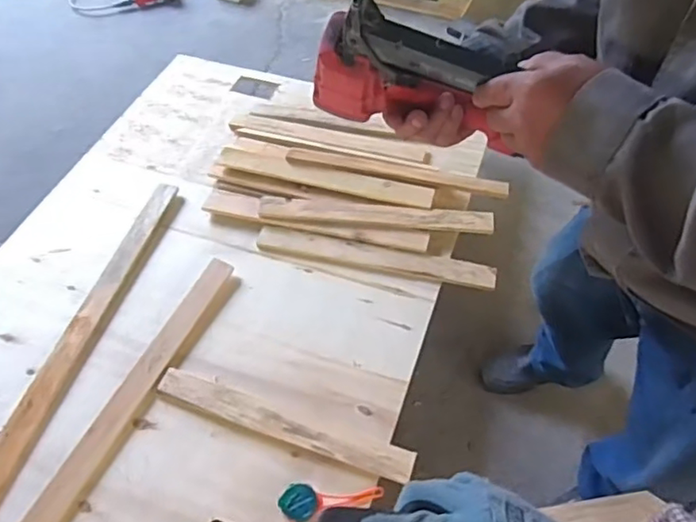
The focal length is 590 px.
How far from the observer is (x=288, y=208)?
148.9 centimetres

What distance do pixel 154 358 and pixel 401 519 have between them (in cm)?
108.0

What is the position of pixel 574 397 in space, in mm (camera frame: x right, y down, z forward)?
(521, 313, 1358)

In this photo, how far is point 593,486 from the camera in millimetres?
1116

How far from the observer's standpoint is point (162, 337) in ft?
4.31

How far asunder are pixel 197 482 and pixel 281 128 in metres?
0.95

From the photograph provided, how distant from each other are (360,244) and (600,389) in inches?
25.18

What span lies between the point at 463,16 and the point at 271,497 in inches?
68.80

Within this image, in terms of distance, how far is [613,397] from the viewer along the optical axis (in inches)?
51.65

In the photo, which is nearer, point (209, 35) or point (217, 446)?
point (217, 446)

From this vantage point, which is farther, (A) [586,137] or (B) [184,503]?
(B) [184,503]

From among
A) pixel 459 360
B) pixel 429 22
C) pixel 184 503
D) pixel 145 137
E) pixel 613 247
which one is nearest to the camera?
pixel 613 247

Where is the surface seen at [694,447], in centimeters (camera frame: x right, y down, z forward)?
(42.6, 22.8, 72.3)

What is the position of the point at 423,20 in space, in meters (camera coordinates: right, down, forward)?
(0.282, -0.901, 2.120)

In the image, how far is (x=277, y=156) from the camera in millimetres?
1572

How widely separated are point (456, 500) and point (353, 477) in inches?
34.47

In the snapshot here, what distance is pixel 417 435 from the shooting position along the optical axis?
130.5 cm

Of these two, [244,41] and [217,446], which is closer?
[217,446]

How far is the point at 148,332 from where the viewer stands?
4.382ft

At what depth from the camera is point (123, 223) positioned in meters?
1.53

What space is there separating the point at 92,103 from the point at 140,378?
4.032ft

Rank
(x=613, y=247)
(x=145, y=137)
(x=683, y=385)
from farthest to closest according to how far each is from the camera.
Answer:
(x=145, y=137), (x=683, y=385), (x=613, y=247)

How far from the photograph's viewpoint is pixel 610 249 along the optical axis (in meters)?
0.57
